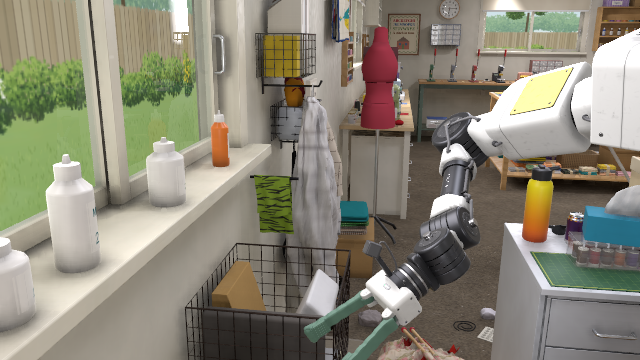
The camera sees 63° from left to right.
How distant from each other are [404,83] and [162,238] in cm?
755.0

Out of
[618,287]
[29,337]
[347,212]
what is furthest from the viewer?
[347,212]

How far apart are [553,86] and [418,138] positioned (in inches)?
268.85

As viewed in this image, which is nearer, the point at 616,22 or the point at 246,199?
the point at 246,199

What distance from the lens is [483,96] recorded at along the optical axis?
7967 millimetres

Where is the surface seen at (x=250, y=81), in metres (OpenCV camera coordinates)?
(-0.220, -0.312, 1.659)

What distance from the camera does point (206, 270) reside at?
1.338 m

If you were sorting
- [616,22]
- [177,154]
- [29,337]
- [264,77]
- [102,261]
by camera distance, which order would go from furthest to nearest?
1. [616,22]
2. [264,77]
3. [177,154]
4. [102,261]
5. [29,337]

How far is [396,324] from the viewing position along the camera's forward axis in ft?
2.704

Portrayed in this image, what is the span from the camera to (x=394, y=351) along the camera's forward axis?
221.3cm

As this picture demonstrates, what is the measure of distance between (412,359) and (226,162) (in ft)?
4.083

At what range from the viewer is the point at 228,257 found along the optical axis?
1.515m

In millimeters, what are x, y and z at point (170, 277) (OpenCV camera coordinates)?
(-319, 208, 1120)

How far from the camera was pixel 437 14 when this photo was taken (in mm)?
7764

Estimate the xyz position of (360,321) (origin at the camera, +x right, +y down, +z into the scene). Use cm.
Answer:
(21.3, 74.3, 275.6)

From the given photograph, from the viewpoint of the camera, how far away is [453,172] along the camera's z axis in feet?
3.446

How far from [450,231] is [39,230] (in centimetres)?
65.9

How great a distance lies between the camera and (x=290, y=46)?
5.542 ft

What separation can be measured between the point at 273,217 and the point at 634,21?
7.659m

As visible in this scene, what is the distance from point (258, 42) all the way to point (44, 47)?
756 millimetres

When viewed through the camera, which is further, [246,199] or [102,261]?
[246,199]

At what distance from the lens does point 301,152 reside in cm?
179.3

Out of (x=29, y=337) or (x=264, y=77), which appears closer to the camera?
(x=29, y=337)
